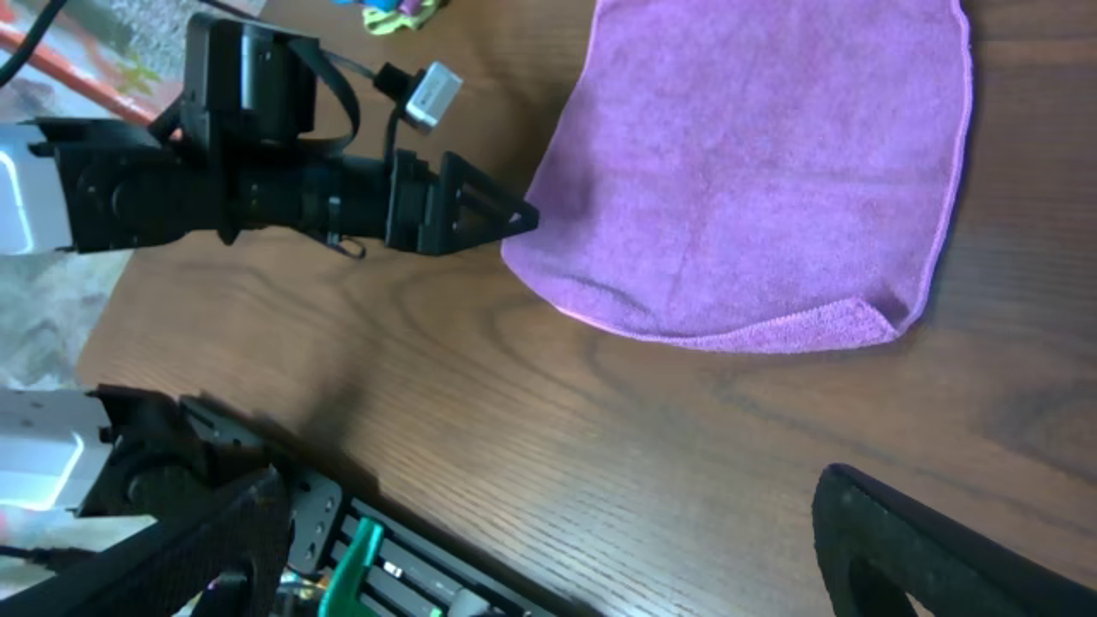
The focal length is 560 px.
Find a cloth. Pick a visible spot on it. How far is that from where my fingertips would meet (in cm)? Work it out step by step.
Where the fingertips would meet: at (542, 510), depth ≈ 9.5 cm
Cloth: at (748, 179), depth ≈ 37.9 cm
Forward = object depth - fingertip depth = 37.9 - 9.5 = 28.4 cm
Right of the fingertips ≈ 14.0 cm
Down from the fingertips ≈ -12.2 cm
Straight-line distance = sqrt(forward^2 + right^2 + down^2) = sqrt(28.4^2 + 14.0^2 + (-12.2)^2) = 33.9 cm
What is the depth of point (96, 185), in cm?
27.8
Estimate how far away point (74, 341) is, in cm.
100.3
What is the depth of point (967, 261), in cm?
30.0
